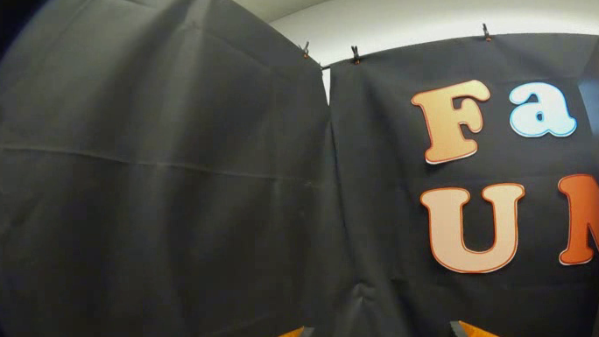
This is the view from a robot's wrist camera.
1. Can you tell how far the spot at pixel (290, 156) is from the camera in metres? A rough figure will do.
about 0.87 metres
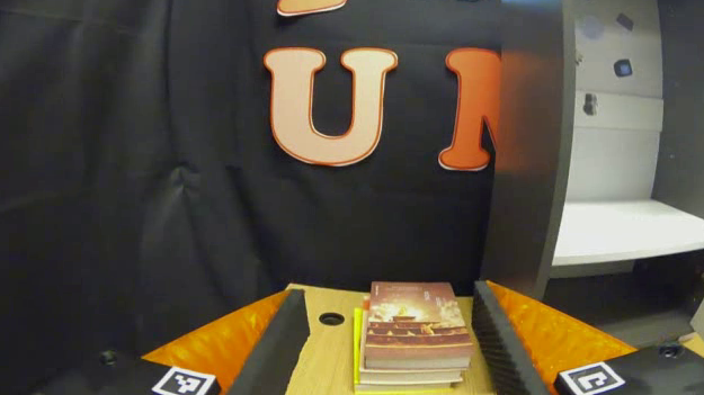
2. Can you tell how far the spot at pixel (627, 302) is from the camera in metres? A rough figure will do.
about 0.52 metres
